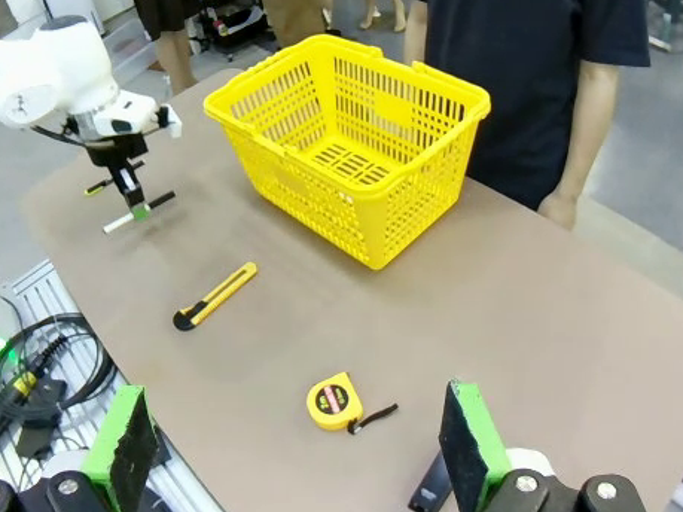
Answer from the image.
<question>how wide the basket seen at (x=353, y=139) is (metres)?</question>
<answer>It measures about 0.371 metres.</answer>
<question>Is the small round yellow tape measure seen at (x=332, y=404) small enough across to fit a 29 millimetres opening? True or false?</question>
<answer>False</answer>
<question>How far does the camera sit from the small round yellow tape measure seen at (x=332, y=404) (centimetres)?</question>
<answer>Roughly 60.0 centimetres.</answer>
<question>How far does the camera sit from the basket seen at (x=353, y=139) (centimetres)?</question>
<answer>93.0 centimetres, roughly.</answer>
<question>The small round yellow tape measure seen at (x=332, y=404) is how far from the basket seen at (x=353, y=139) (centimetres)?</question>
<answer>The distance is about 49.2 centimetres.</answer>
